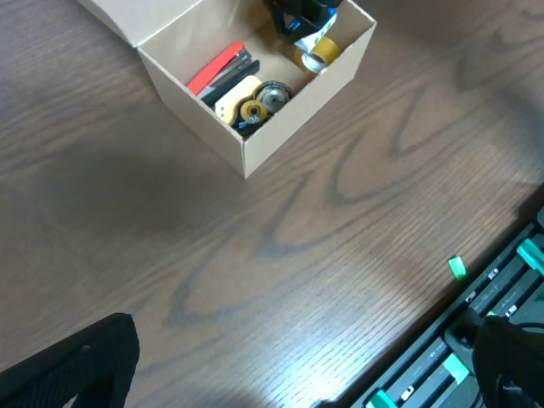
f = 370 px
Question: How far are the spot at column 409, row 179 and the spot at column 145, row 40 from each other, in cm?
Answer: 31.4

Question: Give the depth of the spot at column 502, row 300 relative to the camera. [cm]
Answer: 37.2

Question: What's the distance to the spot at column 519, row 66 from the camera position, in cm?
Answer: 47.5

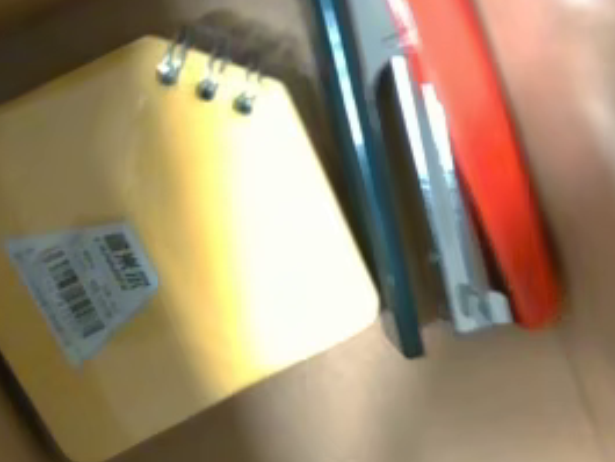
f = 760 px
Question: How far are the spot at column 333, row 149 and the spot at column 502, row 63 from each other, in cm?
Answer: 4.2

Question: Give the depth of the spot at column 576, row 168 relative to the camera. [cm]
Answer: 15.4

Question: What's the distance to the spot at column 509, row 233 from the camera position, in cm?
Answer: 17.1

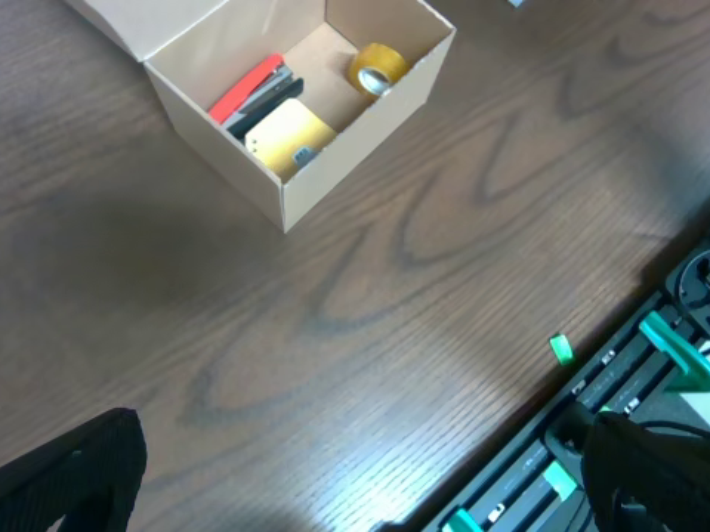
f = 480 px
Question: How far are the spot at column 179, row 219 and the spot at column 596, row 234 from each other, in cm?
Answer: 37.7

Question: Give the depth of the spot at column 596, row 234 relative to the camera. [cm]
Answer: 44.7

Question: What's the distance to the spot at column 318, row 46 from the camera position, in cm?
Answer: 46.6

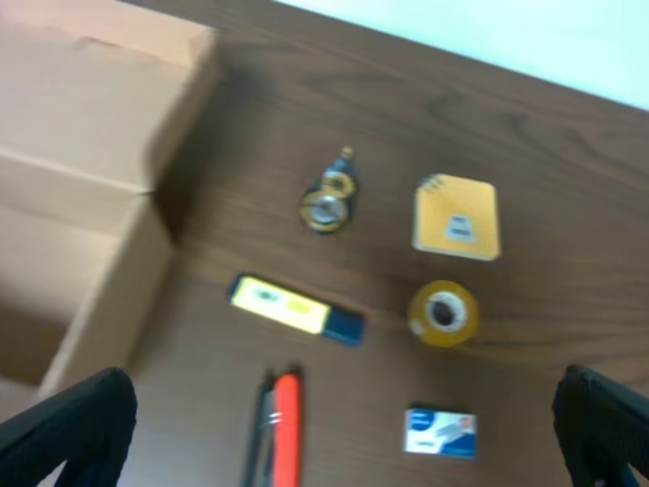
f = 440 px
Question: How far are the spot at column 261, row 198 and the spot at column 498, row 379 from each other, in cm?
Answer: 26.6

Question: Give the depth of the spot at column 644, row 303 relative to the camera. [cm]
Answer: 41.6

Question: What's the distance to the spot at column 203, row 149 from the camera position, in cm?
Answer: 42.8

